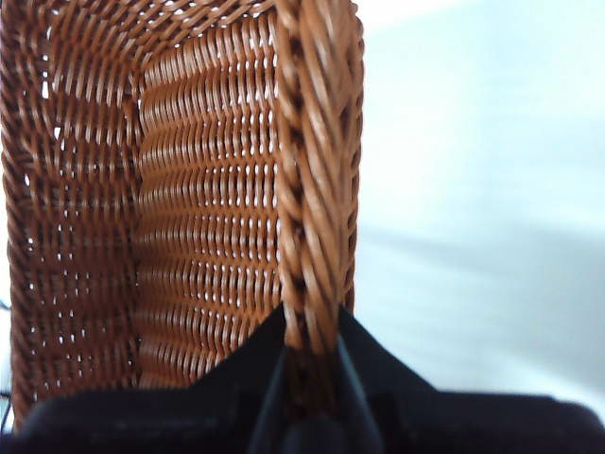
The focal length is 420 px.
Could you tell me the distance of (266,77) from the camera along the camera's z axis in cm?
18.5

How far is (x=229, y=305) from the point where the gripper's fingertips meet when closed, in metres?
0.086

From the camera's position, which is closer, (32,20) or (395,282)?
(32,20)

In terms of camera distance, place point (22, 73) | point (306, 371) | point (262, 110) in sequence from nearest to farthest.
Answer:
point (306, 371) < point (262, 110) < point (22, 73)

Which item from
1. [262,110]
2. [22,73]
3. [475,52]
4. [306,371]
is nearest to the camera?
[306,371]

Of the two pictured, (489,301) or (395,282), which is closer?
(489,301)

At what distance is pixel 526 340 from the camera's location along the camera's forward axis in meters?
0.222

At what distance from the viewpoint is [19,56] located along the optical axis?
207 millimetres

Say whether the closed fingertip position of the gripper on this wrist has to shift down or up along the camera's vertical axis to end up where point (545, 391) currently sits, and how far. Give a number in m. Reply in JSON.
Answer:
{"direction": "down", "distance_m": 0.054}

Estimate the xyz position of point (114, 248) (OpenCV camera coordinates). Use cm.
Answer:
(-11.1, 1.3, 24.4)

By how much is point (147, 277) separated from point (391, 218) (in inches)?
6.07

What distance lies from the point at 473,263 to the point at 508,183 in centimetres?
4.8

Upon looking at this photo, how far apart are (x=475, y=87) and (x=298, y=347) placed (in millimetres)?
216

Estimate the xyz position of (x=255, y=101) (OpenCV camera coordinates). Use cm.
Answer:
(-2.4, -5.5, 19.0)

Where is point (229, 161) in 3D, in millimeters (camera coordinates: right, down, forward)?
(-38, -30, 200)

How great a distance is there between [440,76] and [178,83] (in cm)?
16.2

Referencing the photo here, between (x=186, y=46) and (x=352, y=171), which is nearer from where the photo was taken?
(x=352, y=171)

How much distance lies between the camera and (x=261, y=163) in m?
0.187

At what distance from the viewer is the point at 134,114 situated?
0.248 meters

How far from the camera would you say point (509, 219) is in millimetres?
233

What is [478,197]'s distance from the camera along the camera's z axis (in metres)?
0.245

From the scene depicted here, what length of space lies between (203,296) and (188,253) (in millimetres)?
25

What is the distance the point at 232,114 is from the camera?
19.9 cm

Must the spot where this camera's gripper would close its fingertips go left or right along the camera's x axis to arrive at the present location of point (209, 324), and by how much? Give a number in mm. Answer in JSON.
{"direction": "left", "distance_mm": 50}

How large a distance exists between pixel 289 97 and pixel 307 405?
0.076 m

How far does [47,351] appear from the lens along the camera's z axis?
0.711ft

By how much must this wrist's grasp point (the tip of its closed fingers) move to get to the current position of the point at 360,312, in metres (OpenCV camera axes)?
(0.033, 0.028, 0.160)
